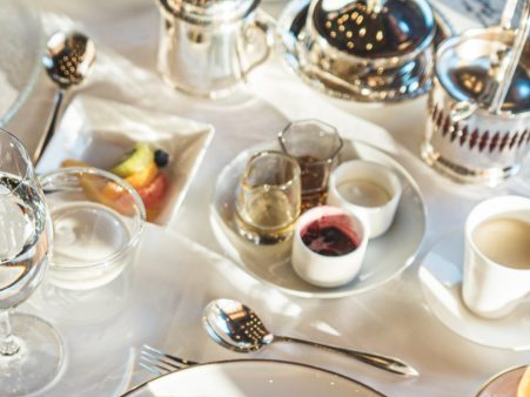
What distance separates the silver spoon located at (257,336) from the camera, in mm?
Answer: 957 mm.
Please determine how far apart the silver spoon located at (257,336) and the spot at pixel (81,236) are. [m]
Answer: 0.143 m.
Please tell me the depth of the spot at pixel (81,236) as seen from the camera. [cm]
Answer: 99.5 cm.
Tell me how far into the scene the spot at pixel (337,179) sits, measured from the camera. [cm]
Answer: 100.0 cm.
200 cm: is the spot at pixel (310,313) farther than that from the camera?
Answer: No.
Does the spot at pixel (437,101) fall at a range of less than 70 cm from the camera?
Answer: No.
